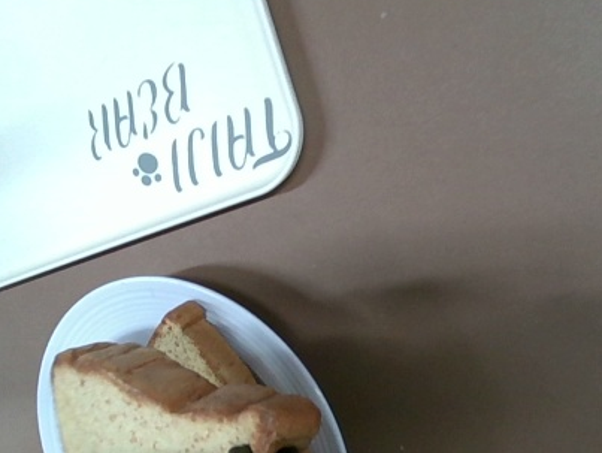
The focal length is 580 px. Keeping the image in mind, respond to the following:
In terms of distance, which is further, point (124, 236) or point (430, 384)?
point (124, 236)

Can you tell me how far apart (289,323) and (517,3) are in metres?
0.191

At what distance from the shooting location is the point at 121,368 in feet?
0.584

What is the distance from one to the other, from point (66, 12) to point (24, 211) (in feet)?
0.433

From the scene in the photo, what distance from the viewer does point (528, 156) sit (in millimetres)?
257

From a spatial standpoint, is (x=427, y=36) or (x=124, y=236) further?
(x=124, y=236)

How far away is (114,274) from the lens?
0.369 meters

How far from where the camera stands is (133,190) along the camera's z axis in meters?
0.349

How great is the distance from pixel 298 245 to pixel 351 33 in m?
0.109

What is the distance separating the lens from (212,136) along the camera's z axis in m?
0.321

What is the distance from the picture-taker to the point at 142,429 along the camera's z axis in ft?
0.544

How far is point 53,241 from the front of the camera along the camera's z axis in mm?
384

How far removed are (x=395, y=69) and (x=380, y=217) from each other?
0.231 feet

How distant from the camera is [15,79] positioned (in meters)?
0.379

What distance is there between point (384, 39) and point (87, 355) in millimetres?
192

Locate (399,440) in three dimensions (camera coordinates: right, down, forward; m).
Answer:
(0.052, 0.113, 0.299)

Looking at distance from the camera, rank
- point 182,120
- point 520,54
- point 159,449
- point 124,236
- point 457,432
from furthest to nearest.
1. point 124,236
2. point 182,120
3. point 457,432
4. point 520,54
5. point 159,449

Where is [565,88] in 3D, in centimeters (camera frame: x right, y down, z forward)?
(11.2, -5.8, 24.8)

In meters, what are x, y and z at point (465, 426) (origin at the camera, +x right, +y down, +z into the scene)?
(0.082, 0.101, 0.283)

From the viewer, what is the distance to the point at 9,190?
395mm

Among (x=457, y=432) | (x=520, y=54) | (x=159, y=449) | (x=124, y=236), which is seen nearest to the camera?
(x=159, y=449)

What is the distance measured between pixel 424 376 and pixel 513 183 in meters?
0.104

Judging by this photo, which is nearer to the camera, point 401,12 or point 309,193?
point 401,12
